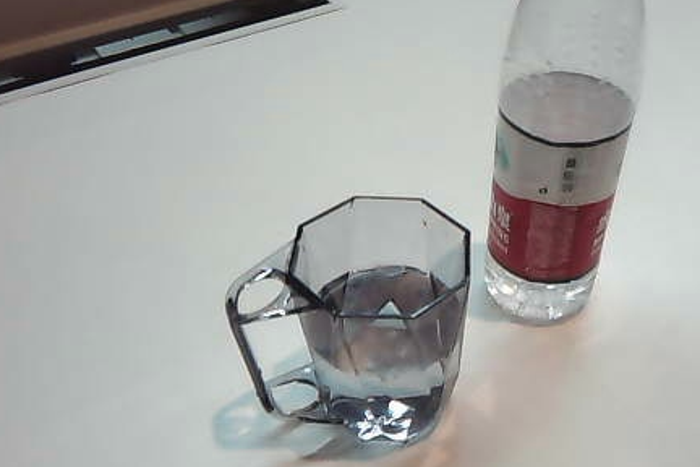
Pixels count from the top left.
The mug is approximately 103 mm in width.
Seen from the camera, the bottle at (x=572, y=65) lies at a depth of 322 mm.
As the crow flies, the bottle at (x=572, y=65) to the mug at (x=375, y=273) is 131 mm.
